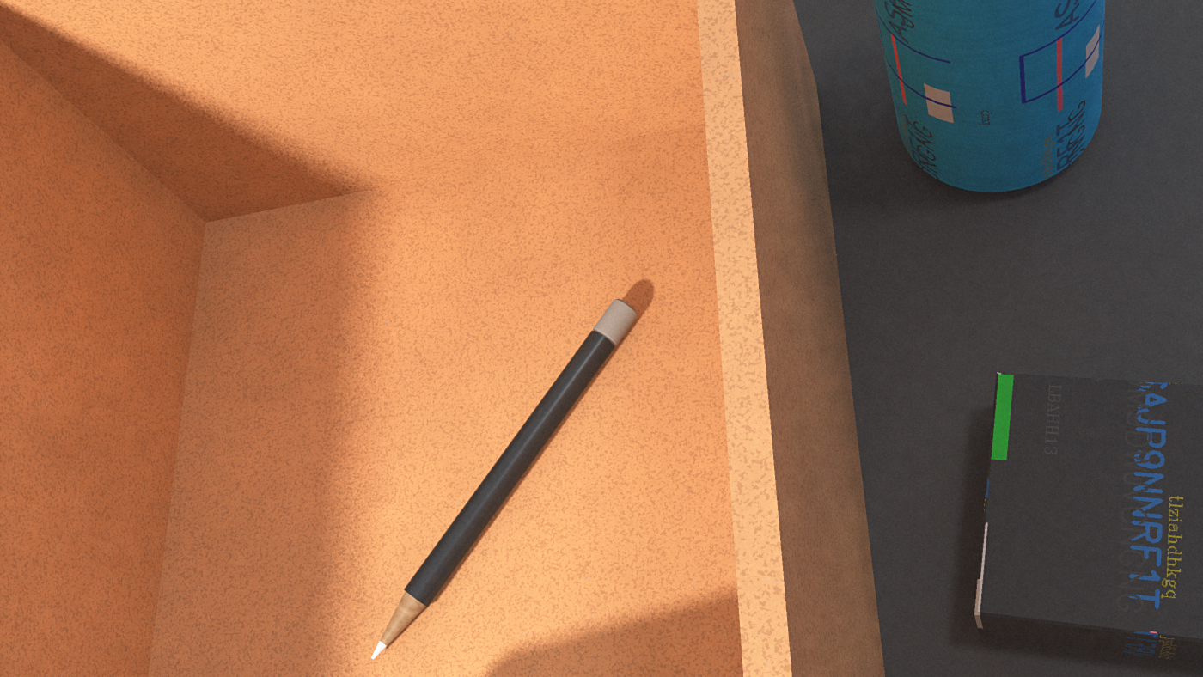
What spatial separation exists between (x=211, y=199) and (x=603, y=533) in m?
0.22

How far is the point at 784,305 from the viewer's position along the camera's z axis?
0.30m

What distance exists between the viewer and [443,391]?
47.7 centimetres

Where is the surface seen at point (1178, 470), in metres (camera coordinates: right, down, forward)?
(0.158, 0.036, 0.366)

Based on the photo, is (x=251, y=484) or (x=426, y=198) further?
(x=426, y=198)

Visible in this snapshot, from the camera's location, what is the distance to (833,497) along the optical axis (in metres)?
0.34

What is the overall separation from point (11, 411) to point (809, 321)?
0.826ft

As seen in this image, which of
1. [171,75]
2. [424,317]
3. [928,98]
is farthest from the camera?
[424,317]

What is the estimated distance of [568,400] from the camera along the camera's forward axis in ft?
1.48

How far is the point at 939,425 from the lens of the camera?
41.9 centimetres

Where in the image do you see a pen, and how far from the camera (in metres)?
(509, 468), 0.445 metres

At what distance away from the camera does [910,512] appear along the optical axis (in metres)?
0.41

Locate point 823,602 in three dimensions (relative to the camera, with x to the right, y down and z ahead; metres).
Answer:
(0.048, 0.057, 0.286)

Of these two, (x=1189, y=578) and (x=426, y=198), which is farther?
(x=426, y=198)

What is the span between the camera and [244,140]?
0.49 m

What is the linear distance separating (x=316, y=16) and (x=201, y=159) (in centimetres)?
10.0

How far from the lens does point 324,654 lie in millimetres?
447

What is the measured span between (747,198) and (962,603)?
0.583ft
